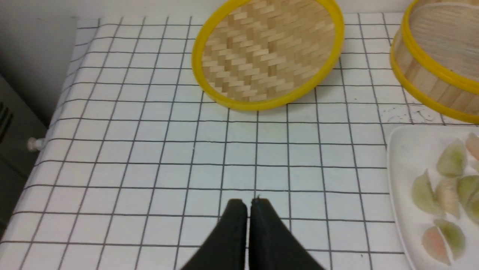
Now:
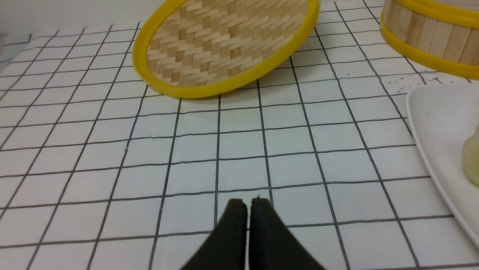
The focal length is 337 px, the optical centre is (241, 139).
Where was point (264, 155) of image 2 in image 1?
[287, 165]
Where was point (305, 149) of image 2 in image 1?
[315, 163]
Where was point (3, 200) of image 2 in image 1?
[118, 181]
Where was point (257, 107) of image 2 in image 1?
[285, 122]
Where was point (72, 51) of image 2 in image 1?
[138, 45]
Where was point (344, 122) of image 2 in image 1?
[344, 143]
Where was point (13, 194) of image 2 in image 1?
[122, 177]
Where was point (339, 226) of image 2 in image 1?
[329, 222]
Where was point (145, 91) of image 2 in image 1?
[202, 96]
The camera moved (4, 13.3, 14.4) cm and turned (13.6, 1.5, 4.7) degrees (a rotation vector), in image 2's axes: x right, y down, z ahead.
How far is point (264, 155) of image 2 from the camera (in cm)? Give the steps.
Same point in image 1: (287, 165)
Lens distortion: small
Corrected for the turn = (287, 165) rotated by (-13.6, -1.5, -4.7) degrees = (285, 244)
Disparity in y = 244 - 155 = 89 px
Pixels from centre = 244 - 139 = 105 px
Depth = (focal length · move down - pixels from centre · move ahead) / disparity = (337 · 13.3 - 105 · 14.4) / 89 = (4482.1 - 1512) / 89 = 2970.1 / 89 = 33.4 cm
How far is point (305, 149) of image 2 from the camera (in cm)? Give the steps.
Same point in image 1: (315, 163)
Lens distortion: small
Corrected for the turn = (315, 163) rotated by (-13.6, -1.5, -4.7) degrees = (314, 240)
Disparity in y = 240 - 149 = 91 px
Pixels from centre = 240 - 139 = 101 px
Depth = (focal length · move down - pixels from centre · move ahead) / disparity = (337 · 13.3 - 101 · 14.4) / 91 = (4482.1 - 1454.4) / 91 = 3027.7 / 91 = 33.3 cm
